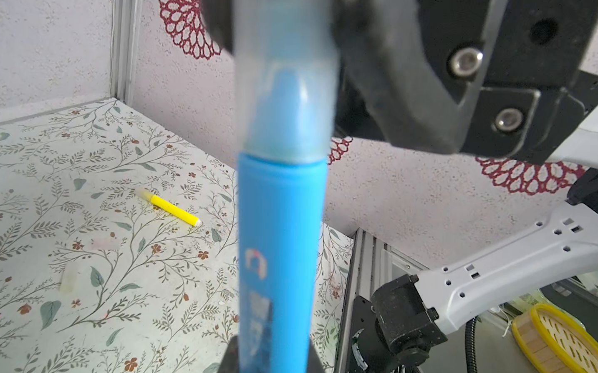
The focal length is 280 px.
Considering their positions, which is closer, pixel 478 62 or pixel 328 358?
pixel 478 62

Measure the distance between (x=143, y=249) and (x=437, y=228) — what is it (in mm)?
609

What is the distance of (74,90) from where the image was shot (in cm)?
63.1

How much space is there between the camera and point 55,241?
36.7 centimetres

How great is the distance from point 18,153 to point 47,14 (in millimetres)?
272

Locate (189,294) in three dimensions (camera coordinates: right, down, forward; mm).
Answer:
(-164, 151, 402)

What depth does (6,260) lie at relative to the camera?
323mm

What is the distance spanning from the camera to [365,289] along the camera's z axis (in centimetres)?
56.7

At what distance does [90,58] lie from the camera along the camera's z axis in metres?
0.63

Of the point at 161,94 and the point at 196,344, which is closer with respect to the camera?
the point at 196,344

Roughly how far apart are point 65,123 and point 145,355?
501 mm

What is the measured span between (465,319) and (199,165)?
21.84 inches

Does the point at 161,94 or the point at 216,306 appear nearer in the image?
the point at 216,306

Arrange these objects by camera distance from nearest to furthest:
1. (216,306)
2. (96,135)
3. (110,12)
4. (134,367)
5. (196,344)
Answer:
1. (134,367)
2. (196,344)
3. (216,306)
4. (96,135)
5. (110,12)

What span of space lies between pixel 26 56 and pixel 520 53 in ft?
2.49

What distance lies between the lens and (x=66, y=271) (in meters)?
0.35

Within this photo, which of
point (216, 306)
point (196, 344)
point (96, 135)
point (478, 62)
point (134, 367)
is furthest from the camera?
point (96, 135)

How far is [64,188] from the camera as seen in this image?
43.8 centimetres

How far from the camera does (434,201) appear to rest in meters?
0.65

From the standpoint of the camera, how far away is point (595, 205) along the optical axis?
329 millimetres

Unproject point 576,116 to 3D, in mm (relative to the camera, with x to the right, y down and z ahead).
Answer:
(165, -39, 186)

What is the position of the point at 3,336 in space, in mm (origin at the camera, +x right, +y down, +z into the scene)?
(-320, 152, 272)

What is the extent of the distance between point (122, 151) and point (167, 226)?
21.7 centimetres
